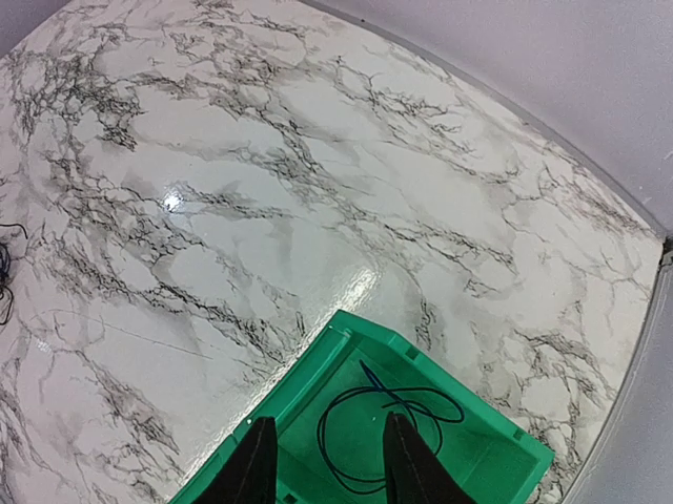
depth reading for the spot at (224, 195): 32.8 cm.
d(the spot at (630, 375), the spot at (537, 473)): 20.3 cm.
the spot at (308, 118) z-depth: 36.1 cm.
